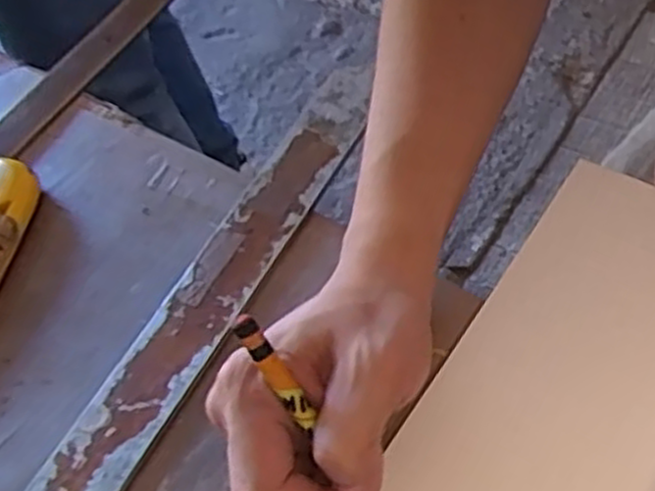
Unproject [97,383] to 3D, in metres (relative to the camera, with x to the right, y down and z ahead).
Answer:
(-0.103, 0.064, 0.363)

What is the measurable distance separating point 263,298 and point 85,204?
0.405ft

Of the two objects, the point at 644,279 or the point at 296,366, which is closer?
the point at 296,366

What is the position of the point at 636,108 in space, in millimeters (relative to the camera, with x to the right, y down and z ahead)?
(599, -267, 1444)

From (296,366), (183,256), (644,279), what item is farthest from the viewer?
(183,256)

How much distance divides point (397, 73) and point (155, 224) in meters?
0.156

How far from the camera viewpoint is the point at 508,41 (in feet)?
1.196

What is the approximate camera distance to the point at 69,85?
49.9 cm

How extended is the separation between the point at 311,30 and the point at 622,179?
148.6 cm

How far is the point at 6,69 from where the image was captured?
523 mm

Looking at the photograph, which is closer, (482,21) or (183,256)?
(482,21)

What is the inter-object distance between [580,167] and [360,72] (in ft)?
0.491

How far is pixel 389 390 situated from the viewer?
0.255m

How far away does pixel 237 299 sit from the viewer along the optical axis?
37.7 centimetres

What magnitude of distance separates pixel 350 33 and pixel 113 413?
1.500 meters

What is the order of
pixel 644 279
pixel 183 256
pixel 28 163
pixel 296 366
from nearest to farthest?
pixel 296 366
pixel 644 279
pixel 183 256
pixel 28 163

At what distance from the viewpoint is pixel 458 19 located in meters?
0.353

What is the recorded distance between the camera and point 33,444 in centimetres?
35.3

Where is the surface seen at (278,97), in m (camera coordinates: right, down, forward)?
(-0.092, -0.302, 1.673)

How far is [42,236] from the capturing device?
1.416 feet

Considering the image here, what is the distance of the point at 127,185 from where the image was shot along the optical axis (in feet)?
1.458

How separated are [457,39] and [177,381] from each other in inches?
7.84

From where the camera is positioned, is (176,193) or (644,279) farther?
(176,193)
